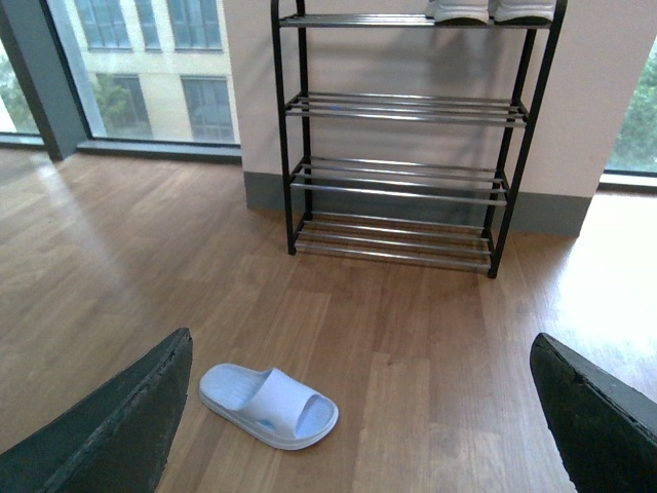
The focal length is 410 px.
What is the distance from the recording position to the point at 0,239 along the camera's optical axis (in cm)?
113.7

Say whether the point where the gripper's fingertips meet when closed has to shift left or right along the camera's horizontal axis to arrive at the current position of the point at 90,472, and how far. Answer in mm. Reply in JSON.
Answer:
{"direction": "left", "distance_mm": 45}

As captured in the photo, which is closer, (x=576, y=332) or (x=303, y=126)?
(x=576, y=332)

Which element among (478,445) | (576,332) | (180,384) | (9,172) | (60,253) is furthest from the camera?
(9,172)

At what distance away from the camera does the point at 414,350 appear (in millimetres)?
790

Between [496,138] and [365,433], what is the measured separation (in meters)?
0.818

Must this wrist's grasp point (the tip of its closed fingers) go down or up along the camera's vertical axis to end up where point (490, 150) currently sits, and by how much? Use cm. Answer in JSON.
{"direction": "up", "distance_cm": 29.3}

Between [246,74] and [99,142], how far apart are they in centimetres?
101.1

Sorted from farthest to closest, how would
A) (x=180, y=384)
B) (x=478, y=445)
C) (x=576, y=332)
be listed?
(x=576, y=332), (x=478, y=445), (x=180, y=384)

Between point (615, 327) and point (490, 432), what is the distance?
40.8 cm

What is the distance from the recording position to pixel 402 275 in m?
0.996

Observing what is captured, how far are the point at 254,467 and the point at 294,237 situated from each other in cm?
59.3

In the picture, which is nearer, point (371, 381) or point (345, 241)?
point (371, 381)

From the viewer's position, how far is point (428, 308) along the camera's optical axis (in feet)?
2.923

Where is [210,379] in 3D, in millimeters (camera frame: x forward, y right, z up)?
(705, -204, -222)

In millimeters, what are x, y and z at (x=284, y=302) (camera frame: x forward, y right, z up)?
(909, -98, -113)

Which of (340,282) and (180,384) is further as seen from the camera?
(340,282)

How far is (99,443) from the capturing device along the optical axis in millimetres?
64

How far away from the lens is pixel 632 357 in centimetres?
76.5

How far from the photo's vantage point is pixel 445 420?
66.6 cm

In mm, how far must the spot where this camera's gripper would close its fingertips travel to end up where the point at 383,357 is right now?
706

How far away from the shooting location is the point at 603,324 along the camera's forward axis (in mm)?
846

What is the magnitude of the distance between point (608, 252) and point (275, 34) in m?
0.999

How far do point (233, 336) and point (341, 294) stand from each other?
0.257 metres

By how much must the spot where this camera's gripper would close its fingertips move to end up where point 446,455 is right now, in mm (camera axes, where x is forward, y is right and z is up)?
(517, 170, -288)

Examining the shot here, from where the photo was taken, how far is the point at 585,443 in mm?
80

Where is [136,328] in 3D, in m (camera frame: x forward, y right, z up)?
(0.843, -0.400, -0.159)
